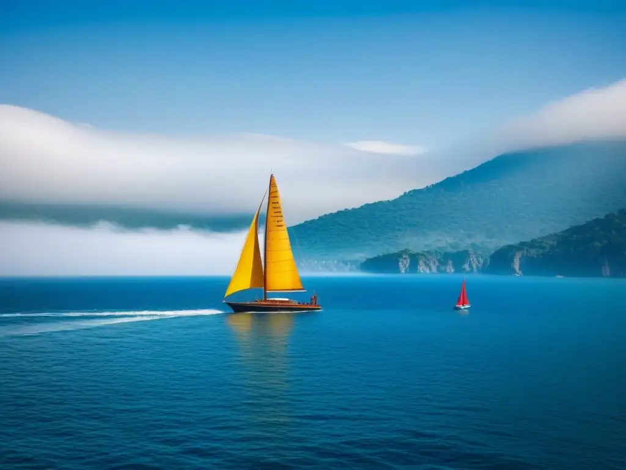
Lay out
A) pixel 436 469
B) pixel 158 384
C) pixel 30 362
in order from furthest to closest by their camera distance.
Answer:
pixel 30 362 > pixel 158 384 > pixel 436 469

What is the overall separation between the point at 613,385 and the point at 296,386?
30.4 m

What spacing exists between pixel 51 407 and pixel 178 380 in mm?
12625

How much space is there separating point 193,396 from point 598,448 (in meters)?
31.0

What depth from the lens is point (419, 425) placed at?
3950 cm

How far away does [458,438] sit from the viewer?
36562 millimetres

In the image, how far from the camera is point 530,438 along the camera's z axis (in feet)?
120

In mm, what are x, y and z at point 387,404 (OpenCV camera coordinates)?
(6160, 13954, 44812)

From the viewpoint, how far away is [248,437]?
3659 centimetres

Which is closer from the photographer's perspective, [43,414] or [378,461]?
[378,461]

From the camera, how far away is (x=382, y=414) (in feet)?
138

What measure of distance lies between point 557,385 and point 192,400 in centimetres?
3417

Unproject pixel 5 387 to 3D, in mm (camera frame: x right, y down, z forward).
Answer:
(-28426, 14086, 50312)

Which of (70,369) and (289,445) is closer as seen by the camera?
(289,445)

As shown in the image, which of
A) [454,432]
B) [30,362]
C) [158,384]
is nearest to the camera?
[454,432]

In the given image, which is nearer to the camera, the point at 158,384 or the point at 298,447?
the point at 298,447

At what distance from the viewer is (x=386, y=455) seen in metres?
33.4

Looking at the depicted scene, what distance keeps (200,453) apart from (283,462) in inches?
209

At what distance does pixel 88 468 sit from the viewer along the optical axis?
31.1 metres

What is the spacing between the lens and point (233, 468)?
103 feet

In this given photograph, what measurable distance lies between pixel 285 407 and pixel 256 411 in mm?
2556

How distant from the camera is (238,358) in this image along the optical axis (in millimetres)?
66188

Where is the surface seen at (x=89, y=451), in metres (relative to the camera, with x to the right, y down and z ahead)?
(-13.83, 13.41, 33.72)
